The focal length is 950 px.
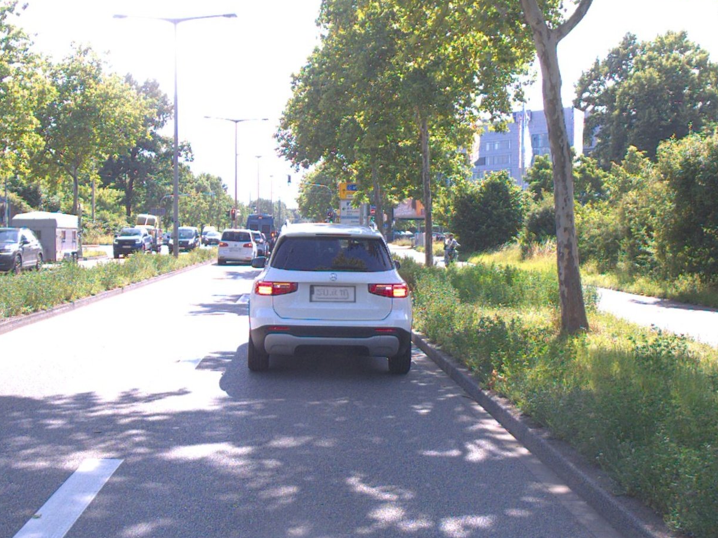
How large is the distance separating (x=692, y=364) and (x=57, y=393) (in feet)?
22.5

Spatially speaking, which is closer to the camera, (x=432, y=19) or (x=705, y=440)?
(x=705, y=440)

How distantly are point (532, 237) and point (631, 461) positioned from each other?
41312mm

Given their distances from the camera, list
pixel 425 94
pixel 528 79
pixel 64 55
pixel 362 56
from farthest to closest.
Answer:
pixel 64 55
pixel 528 79
pixel 362 56
pixel 425 94

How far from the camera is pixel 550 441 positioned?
677 centimetres

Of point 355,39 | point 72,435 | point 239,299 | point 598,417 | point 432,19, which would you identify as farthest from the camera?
point 355,39

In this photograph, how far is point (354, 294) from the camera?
32.9ft

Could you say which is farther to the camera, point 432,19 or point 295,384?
point 432,19

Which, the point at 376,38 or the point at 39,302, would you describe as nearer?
the point at 39,302

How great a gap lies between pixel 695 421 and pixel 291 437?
297cm

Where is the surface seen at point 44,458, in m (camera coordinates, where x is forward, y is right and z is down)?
(6.40, -2.12, 1.22)

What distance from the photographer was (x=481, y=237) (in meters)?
59.5

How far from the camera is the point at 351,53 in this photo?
25.2m

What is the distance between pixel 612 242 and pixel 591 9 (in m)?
21.3

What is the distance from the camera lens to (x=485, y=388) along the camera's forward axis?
29.6ft

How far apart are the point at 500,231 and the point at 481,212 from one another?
187cm

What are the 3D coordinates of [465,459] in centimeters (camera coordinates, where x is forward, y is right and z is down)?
(670, 74, 126)

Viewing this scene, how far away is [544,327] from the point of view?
1414 centimetres

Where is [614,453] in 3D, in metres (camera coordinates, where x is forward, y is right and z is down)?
(5.90, 1.55, 1.07)

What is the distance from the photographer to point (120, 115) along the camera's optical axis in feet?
190

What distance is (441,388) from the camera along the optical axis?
9881 millimetres

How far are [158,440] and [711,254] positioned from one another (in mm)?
20308

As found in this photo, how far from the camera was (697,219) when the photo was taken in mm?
24338
